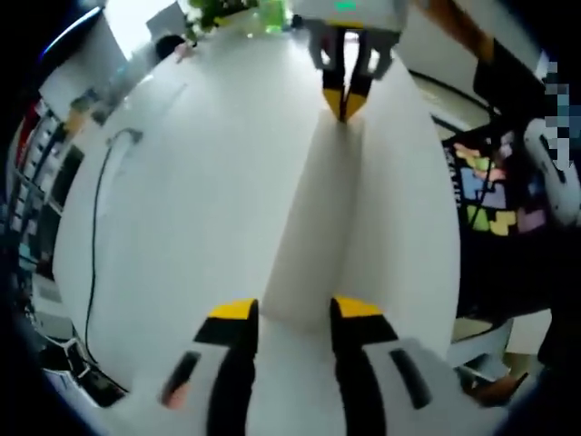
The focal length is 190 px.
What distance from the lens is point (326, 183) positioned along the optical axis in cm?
20.9

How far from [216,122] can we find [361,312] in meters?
0.325

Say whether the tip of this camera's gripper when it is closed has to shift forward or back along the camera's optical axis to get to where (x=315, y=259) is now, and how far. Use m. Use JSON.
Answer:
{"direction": "forward", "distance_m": 0.057}

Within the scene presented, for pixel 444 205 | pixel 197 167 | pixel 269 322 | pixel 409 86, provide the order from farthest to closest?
1. pixel 409 86
2. pixel 197 167
3. pixel 444 205
4. pixel 269 322

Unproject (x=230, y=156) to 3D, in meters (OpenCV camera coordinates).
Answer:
(-0.089, -0.080, 0.238)

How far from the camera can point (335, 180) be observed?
0.686 feet

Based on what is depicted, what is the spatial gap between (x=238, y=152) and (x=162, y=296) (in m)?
0.215

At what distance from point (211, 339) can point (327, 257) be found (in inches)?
5.32

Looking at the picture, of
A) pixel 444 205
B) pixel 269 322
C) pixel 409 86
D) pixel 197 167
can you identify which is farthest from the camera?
pixel 409 86

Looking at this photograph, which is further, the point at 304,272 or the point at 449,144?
the point at 449,144

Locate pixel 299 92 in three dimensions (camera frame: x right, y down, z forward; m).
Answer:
(0.005, -0.214, 0.279)

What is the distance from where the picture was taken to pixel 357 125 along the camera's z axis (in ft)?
0.780

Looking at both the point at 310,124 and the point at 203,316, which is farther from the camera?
the point at 310,124

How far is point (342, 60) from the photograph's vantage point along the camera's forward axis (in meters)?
0.135

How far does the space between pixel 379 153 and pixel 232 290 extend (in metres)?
0.236

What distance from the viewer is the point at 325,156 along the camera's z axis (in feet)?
0.728

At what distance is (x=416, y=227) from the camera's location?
0.591 ft

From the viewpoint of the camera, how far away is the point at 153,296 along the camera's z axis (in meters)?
0.178

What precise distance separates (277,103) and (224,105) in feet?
0.335

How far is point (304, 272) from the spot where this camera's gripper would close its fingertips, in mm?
54

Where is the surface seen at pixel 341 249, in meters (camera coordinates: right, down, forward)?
(0.045, 0.032, 0.182)

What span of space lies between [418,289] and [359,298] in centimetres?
6.8

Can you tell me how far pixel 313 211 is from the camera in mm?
198

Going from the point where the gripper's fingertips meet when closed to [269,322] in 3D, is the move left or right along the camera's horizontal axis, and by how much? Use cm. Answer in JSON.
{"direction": "left", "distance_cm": 2.4}

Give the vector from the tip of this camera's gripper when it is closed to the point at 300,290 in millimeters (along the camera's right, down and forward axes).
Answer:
(7, 20, 47)

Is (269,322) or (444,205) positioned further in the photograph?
(444,205)

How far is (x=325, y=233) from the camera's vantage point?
0.619ft
